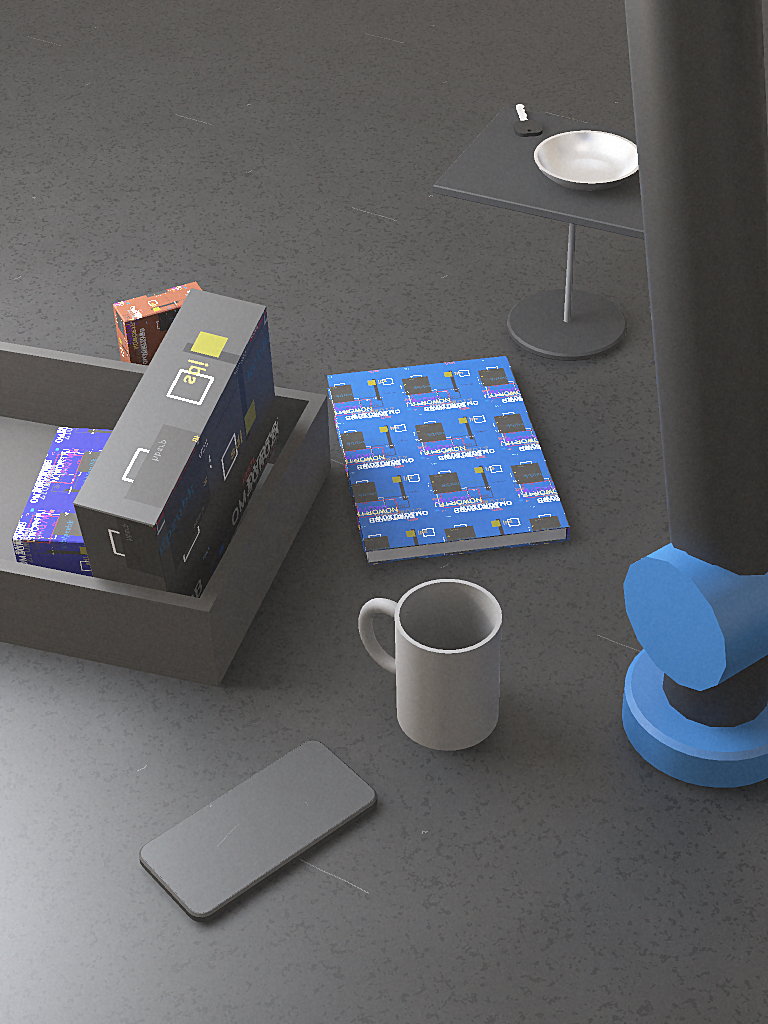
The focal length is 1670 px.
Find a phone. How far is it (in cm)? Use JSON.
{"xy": [257, 830], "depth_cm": 108.9}
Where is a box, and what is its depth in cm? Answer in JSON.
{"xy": [184, 451], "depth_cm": 113.9}
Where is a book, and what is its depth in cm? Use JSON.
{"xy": [443, 461], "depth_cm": 136.7}
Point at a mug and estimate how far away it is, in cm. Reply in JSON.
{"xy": [437, 680], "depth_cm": 110.5}
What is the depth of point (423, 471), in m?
1.358
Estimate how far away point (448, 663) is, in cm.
109.3
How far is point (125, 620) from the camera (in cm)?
118.2
